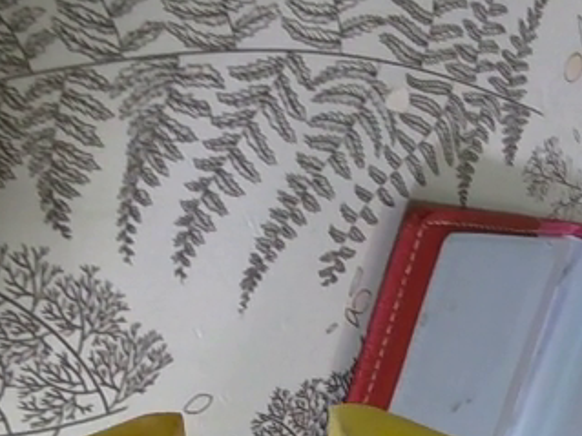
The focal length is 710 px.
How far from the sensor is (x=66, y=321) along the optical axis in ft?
0.388

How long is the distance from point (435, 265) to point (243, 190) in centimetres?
5.6

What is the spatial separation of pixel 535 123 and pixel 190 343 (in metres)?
0.110

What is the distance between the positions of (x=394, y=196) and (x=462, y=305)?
0.036 m

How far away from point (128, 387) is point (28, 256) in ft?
0.116

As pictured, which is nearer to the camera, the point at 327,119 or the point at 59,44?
the point at 59,44

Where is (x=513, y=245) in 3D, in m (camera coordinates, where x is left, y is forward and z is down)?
(-0.057, 0.186, 0.007)

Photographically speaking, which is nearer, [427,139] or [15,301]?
[15,301]

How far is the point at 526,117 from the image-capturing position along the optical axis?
186 millimetres

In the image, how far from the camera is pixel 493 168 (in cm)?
18.4

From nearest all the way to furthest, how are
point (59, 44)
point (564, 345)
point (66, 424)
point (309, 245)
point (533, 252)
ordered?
1. point (59, 44)
2. point (66, 424)
3. point (309, 245)
4. point (533, 252)
5. point (564, 345)

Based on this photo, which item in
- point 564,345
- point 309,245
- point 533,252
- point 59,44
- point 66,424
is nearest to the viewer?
point 59,44

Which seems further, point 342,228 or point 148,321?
point 342,228

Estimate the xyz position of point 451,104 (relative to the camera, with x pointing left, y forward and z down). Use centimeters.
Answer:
(-3.7, 16.4, -2.6)

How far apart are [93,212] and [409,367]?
92 mm

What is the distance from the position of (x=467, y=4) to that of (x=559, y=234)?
0.082 meters

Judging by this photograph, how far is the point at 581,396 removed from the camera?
24.2cm

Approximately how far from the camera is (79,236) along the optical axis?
114mm

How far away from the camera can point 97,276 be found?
119mm

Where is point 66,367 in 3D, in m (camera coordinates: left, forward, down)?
(0.039, 0.121, 0.026)

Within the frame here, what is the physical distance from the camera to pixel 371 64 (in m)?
0.144

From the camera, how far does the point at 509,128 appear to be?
183 millimetres

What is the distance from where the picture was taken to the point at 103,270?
11.9 centimetres
